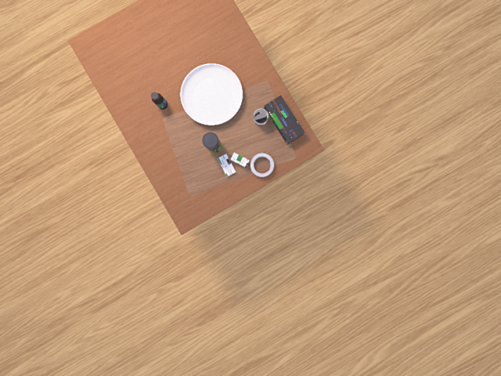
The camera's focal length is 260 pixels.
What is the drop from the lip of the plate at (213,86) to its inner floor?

32 millimeters

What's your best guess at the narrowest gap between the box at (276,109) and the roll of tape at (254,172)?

95 millimeters

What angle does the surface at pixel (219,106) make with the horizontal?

0°

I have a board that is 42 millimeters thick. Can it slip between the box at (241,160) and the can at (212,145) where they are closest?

yes

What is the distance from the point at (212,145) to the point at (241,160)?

155 millimeters

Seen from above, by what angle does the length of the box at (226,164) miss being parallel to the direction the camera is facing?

28°

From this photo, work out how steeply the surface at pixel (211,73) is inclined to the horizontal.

21°

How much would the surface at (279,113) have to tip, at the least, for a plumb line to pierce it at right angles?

0°

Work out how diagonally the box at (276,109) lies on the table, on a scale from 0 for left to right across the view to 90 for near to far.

58°

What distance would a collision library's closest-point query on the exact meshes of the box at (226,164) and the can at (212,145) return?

25 millimeters

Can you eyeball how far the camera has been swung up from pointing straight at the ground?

2°

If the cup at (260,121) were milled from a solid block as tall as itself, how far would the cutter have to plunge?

56 millimeters

